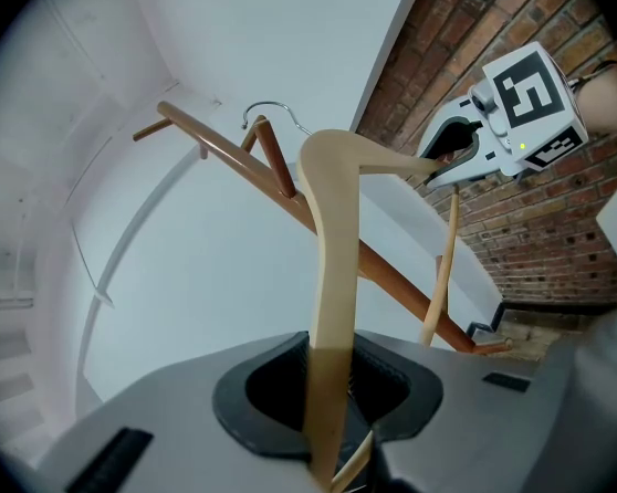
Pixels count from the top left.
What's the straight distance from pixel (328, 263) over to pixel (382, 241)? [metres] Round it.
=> around 0.65 meters
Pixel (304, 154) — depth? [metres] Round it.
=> around 0.12 meters
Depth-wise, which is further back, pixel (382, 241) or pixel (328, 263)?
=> pixel (382, 241)
